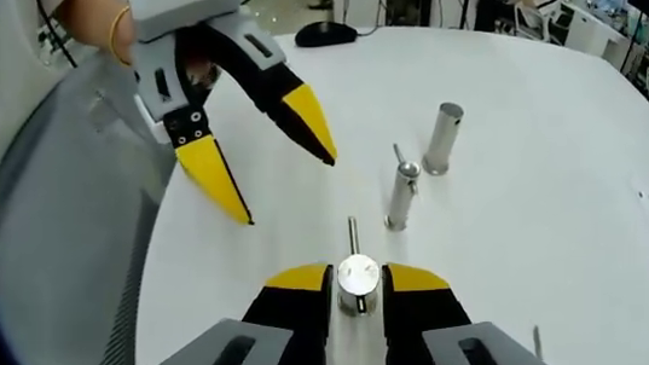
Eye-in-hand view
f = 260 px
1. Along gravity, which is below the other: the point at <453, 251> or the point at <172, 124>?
the point at <453, 251>
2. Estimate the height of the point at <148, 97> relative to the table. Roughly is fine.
12 cm
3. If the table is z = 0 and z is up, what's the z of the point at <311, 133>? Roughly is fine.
8 cm
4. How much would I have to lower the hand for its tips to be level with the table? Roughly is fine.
4 cm
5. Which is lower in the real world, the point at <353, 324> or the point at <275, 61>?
the point at <353, 324>
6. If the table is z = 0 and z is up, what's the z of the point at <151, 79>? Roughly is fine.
13 cm
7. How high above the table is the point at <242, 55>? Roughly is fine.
12 cm
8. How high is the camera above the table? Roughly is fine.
17 cm
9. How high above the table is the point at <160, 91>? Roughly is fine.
12 cm
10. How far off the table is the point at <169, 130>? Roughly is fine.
11 cm
